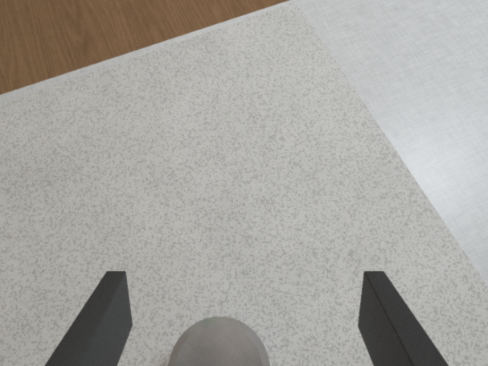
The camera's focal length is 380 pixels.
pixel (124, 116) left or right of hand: Left.
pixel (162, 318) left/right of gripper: Left.
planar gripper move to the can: Left 12 millimetres, down 79 millimetres.
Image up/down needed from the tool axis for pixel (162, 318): Down.
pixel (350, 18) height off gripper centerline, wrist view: Up 92 millimetres.
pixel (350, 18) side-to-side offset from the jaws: Right 127 millimetres.
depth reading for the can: 199 millimetres.
